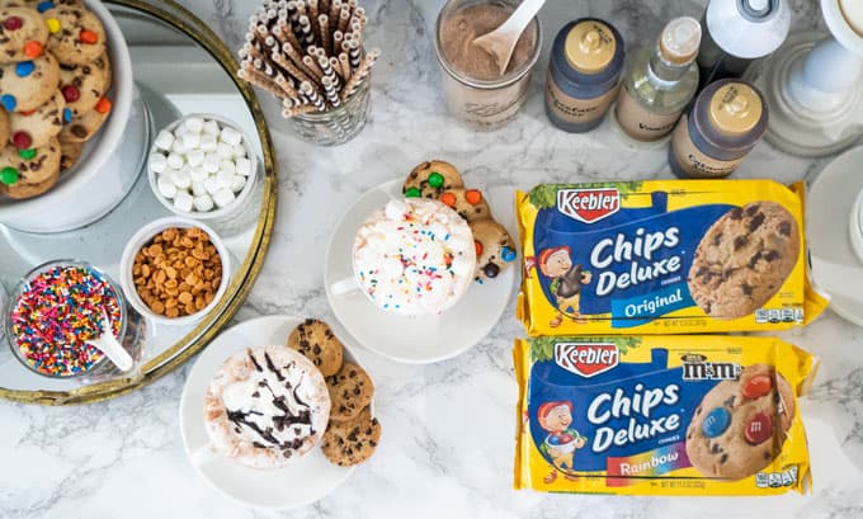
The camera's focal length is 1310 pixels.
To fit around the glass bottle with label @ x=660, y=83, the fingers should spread 6.3 centimeters.
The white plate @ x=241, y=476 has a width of 17.4 centimeters.
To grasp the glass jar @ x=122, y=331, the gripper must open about 10.5 centimeters.
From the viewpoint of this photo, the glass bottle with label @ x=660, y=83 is 114.0 centimeters away.
